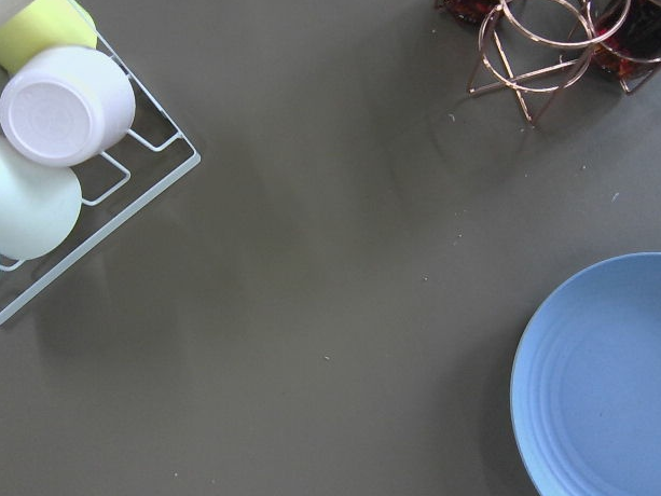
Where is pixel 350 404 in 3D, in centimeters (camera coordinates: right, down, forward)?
(1.6, 12.4, 39.7)

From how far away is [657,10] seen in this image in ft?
1.128

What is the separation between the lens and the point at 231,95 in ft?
1.507

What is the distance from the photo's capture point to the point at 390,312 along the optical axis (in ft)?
1.347

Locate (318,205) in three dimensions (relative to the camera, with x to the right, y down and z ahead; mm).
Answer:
(-10, -37, 433)

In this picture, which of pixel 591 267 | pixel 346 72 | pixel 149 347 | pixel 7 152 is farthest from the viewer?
pixel 346 72

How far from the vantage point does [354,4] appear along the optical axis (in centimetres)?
47.1

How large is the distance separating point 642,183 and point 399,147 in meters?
0.205

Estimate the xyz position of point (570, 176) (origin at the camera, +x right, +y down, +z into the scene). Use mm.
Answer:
(203, -61, 426)

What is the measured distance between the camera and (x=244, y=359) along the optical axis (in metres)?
0.409

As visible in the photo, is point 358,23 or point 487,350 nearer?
point 487,350

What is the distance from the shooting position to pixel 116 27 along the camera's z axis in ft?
1.578

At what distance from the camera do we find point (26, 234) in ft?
1.084

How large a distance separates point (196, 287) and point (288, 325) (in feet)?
0.278

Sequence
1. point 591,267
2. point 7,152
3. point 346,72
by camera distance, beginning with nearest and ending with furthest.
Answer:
point 7,152, point 591,267, point 346,72

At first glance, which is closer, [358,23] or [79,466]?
[79,466]

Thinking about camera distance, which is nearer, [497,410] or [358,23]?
[497,410]

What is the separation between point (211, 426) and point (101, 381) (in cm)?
10.0

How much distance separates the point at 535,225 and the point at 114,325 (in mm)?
362

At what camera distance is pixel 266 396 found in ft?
1.319

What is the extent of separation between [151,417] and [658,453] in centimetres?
39.2

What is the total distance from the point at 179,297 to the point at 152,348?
47 mm

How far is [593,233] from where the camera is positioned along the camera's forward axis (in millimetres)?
416
